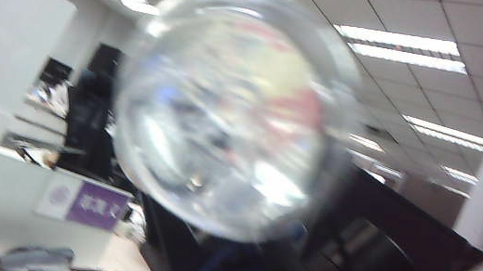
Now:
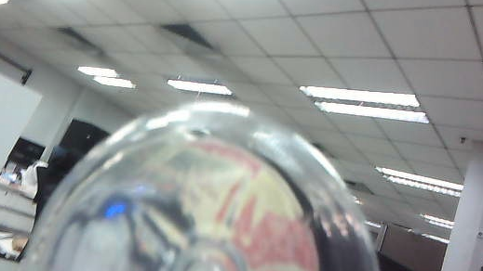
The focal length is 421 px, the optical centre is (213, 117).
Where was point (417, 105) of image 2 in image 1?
[457, 54]
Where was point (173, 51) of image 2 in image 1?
out of view
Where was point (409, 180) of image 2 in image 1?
[435, 131]
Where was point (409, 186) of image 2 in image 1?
[435, 137]
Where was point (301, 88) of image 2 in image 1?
[337, 27]
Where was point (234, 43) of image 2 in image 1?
out of view
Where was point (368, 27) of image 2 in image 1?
out of view
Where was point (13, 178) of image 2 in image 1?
[43, 96]
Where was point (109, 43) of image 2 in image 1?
out of view
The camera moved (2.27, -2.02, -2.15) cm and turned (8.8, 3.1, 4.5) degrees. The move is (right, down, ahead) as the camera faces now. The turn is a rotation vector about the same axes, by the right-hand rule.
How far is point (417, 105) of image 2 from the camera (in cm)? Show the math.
Same point in image 1: (457, 54)
Lens distortion: small
Without the rotation = (457, 54) rotated by (-8.8, -3.1, -4.5) degrees = (421, 103)
Parallax in x = 421 - 417 = 4 px, too small to triangulate
Estimated depth: about 386.3 cm
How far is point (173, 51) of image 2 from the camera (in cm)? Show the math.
Same point in image 1: out of view, so can't triangulate
Estimated depth: about 487.4 cm
